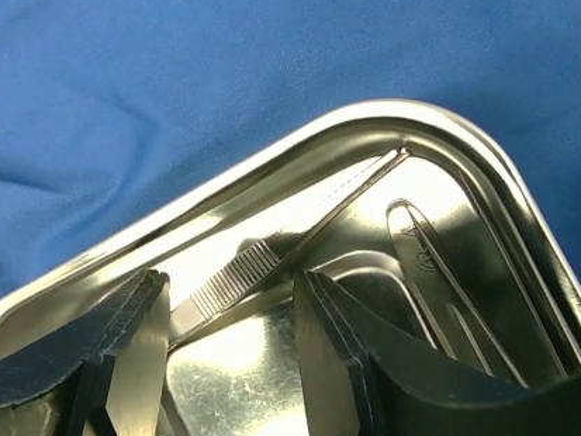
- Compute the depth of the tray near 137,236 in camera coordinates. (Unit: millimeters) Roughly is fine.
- Approximately 175 mm.
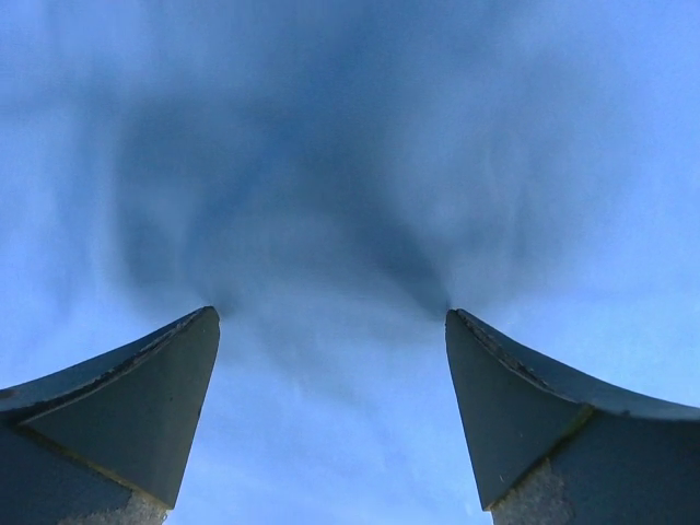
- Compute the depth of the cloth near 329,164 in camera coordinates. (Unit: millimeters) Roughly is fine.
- Approximately 127 mm.
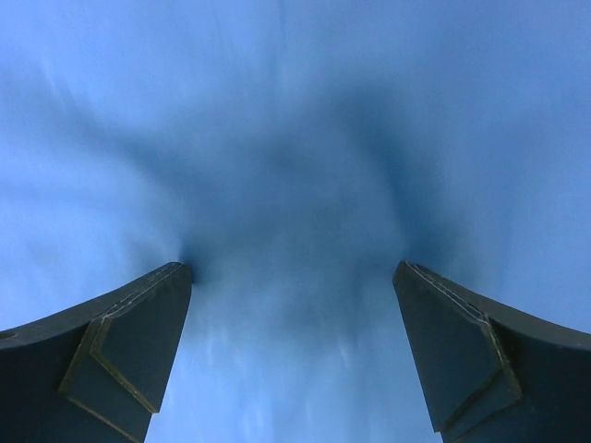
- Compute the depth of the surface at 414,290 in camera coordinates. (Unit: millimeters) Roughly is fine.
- Approximately 129 mm.
